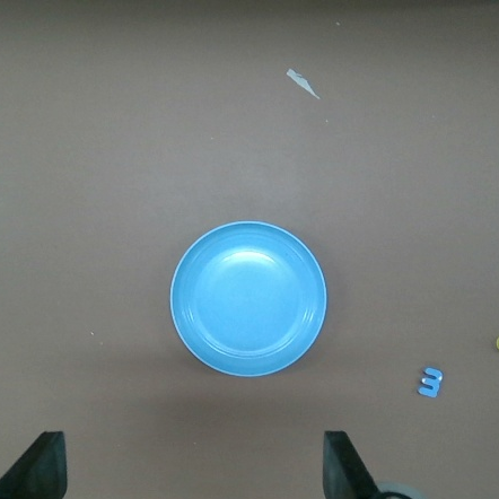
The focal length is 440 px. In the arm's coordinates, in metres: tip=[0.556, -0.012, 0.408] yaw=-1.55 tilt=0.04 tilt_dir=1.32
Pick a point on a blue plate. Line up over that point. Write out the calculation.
Blue plate: pixel (250, 299)
Spot straight below the gripper: (229, 299)
Error right in the image ≈ 0.027 m
Error up in the image ≈ -0.001 m
Image right, in the arm's axes = (cos(yaw), sin(yaw)) = (cos(-1.55), sin(-1.55)) = (0.021, -1.000)
Image up, in the arm's axes = (-sin(yaw), cos(yaw)) = (1.000, 0.021)
Move = error right × image right + error up × image up = 0.027 × (0.021, -1.000) + (-0.001) × (1.000, 0.021) = (0.000, -0.027) m
Goal = tip + move = (0.556, -0.012) + (0.000, -0.027) = (0.556, -0.039) m
Length of the move = √(0.000² + (-0.027)²) = 0.027 m
Lined up to begin with (within 0.02 m)? 0.027 ≥ 0.02, so no
